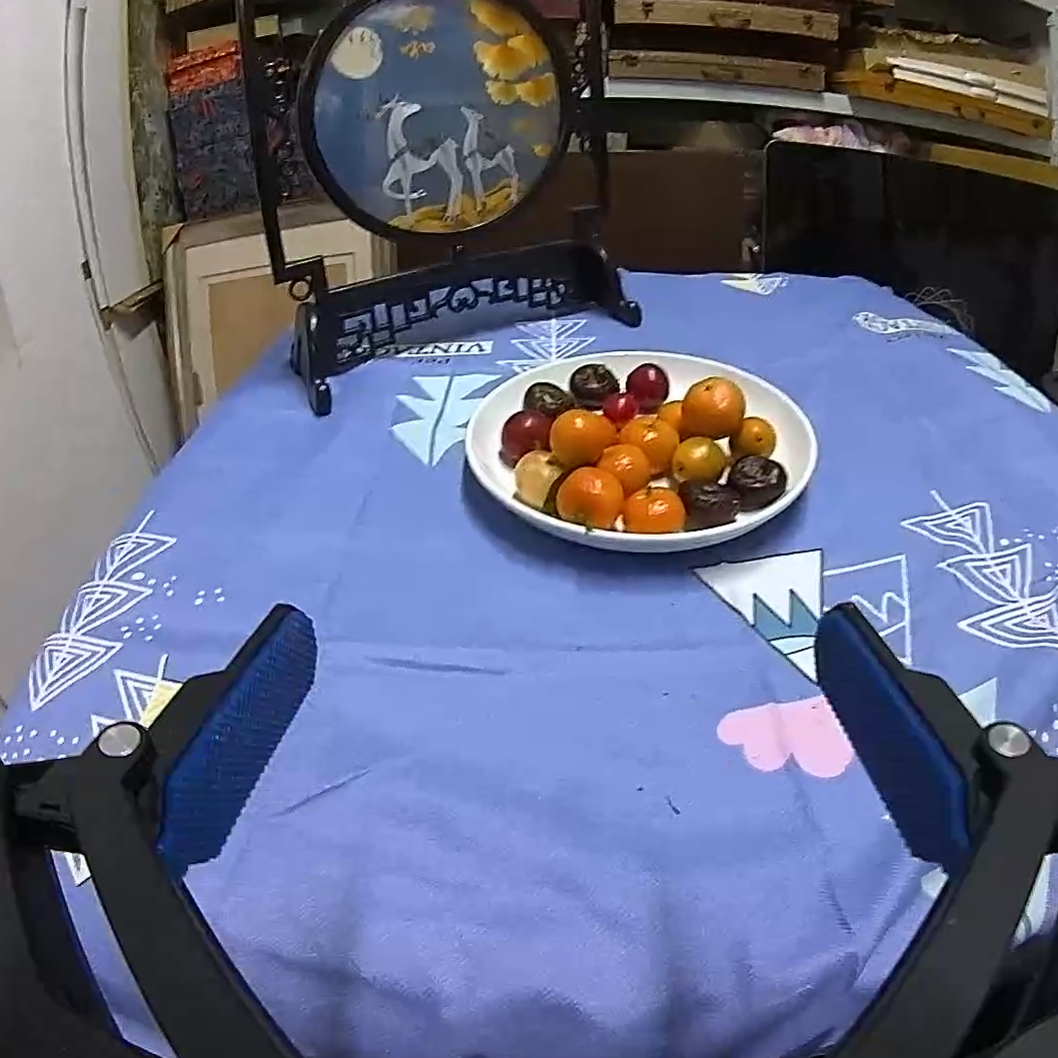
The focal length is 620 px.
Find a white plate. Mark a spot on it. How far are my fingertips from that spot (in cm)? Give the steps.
Where the fingertips would meet: at (564, 601), depth ≈ 13.1 cm
White plate: at (798, 443), depth ≈ 43.7 cm
Forward = object depth − fingertip depth = 43.7 − 13.1 = 30.6 cm
Right of the fingertips ≈ 17.4 cm
Down from the fingertips ≈ -3.3 cm
Distance = √(forward² + right² + down²) = √(30.6² + 17.4² + (-3.3)²) = 35.4 cm
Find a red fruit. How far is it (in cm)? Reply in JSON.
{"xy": [524, 434], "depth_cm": 44.3}
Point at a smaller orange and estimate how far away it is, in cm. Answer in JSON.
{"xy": [625, 461], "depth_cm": 40.0}
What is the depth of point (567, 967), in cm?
16.3
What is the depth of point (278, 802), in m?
0.227
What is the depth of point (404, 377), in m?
0.617
